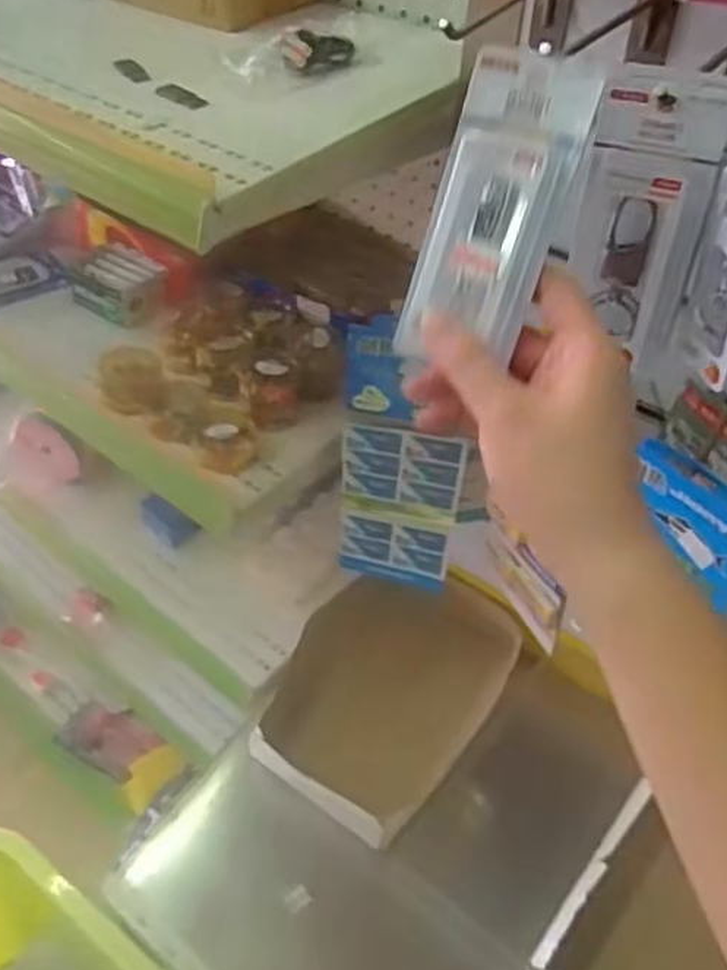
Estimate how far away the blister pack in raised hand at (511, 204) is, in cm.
37.5
